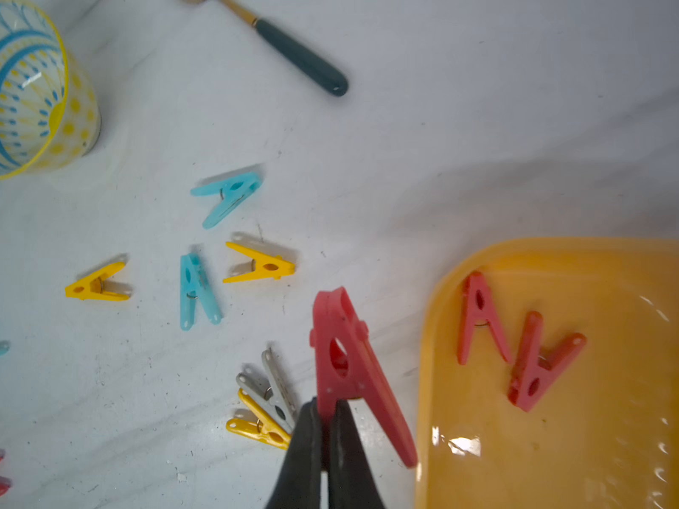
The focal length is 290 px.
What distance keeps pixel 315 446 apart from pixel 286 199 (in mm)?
167

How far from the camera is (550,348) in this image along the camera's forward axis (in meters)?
0.187

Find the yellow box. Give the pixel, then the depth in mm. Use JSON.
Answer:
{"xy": [634, 441], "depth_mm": 180}

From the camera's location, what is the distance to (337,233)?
0.208 metres

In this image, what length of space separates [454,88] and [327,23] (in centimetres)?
10.3

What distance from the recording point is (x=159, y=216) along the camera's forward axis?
0.229 meters

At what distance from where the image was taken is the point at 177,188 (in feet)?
0.743

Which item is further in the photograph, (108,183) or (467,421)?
(108,183)

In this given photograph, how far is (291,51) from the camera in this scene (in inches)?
8.04

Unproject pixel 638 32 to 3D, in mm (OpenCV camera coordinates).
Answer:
(183, -127, 183)

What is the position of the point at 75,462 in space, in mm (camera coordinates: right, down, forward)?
(-230, 169, 239)

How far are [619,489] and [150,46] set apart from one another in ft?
1.449

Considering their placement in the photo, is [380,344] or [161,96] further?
[161,96]

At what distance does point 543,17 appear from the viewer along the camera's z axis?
190 mm

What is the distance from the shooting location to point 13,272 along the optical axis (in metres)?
0.249

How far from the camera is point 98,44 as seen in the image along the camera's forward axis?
0.237 meters

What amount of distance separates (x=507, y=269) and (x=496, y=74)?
0.396 ft

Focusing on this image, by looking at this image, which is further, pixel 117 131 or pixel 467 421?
pixel 117 131
